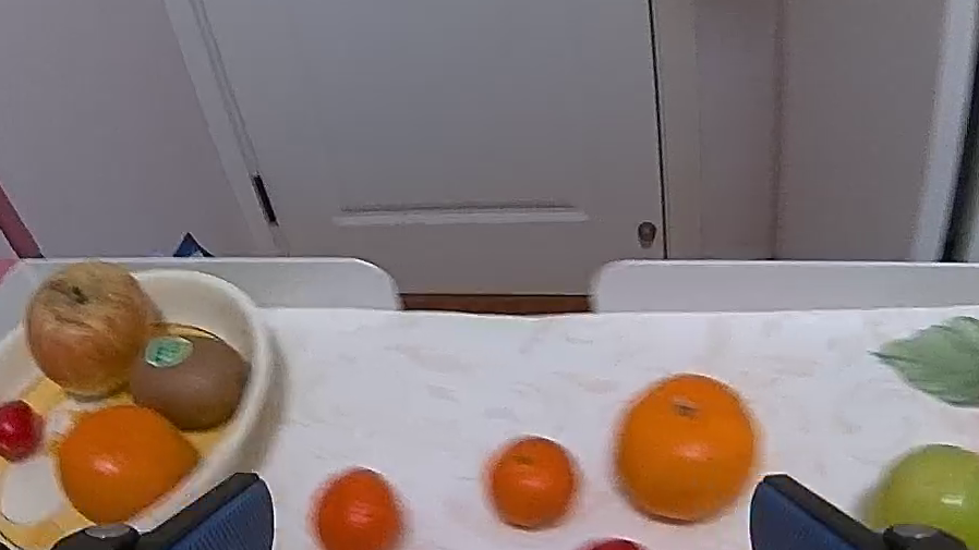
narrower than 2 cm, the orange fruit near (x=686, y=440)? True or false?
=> false
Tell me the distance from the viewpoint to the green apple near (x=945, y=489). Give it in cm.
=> About 24.4 cm.
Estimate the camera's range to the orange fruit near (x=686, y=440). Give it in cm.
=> Around 29.5 cm.
